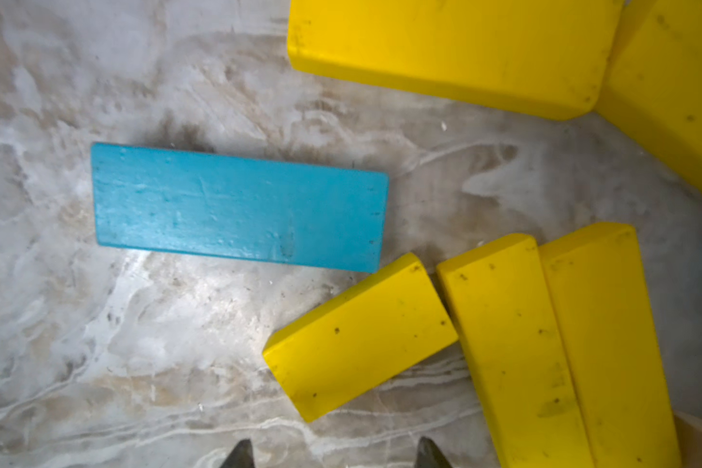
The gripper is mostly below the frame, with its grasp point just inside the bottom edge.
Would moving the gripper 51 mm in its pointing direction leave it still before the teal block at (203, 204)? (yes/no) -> no
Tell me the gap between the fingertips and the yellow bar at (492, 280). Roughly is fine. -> It's 70 mm.
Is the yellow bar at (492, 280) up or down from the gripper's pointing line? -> Go up.
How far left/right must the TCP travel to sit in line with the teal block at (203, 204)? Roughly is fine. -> About 41 mm left.
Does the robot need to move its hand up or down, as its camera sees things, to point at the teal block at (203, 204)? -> Up, in the image.
